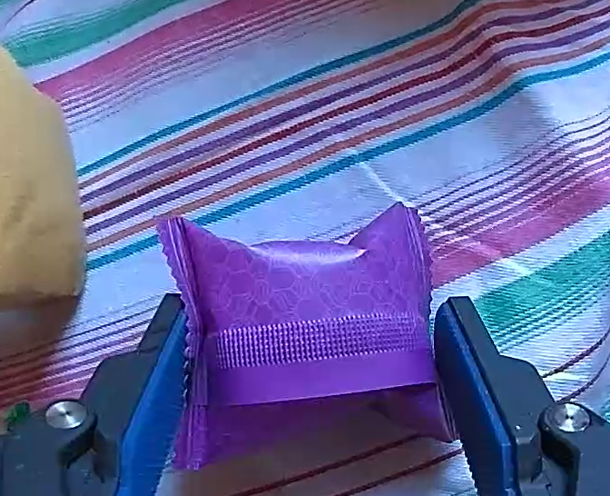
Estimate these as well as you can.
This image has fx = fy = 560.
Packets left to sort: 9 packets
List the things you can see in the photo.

A shiny purple packet, a striped cloth, two black and blue gripper fingers, and part of a pale yellow object at the left edge are in view.

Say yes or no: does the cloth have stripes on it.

Yes, the cloth has stripes on it.

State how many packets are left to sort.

There are 9 packets left to sort.

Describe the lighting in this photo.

The scene is lit well enough to see clearly, with bright highlights on shiny surfaces and some soft shadows.

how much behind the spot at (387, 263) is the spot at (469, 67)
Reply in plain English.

The front-to-back separation from the spot at (387, 263) back to the spot at (469, 67) is 3.6 centimetres.

